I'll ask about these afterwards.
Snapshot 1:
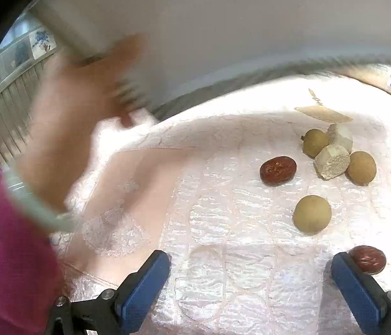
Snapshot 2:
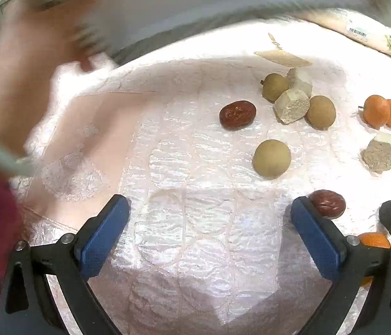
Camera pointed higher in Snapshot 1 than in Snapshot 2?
yes

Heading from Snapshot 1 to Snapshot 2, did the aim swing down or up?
down

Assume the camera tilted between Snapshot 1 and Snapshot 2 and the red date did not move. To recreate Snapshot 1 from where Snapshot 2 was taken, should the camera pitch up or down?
up

